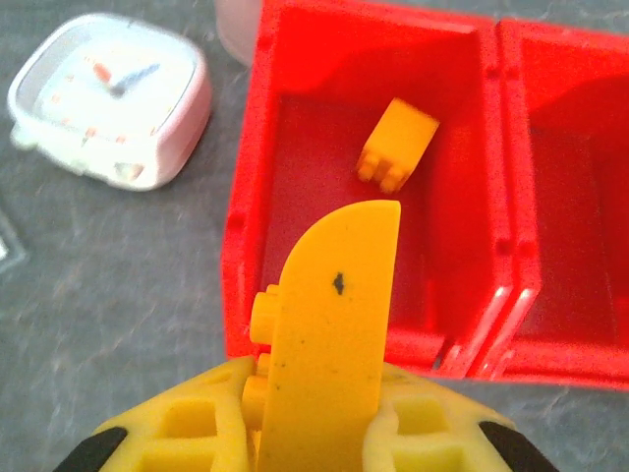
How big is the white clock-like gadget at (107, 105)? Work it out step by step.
Physical span ≈ 9.6 cm
Edge pixels: (85, 174), (136, 21)
Span in the image = √((136 - 85)² + (174 - 21)²) = 161 px
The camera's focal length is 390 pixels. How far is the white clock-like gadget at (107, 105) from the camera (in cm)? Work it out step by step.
Distance = focal length · physical span / span in the image = 390 · 9.6 / 161 = 23.3 cm
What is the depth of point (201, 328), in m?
0.219
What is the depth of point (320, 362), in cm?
6.5
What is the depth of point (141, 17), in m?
0.273
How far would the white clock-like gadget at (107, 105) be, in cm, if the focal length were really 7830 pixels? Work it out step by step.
Distance = focal length · physical span / span in the image = 7830 · 9.6 / 161 = 466.9 cm
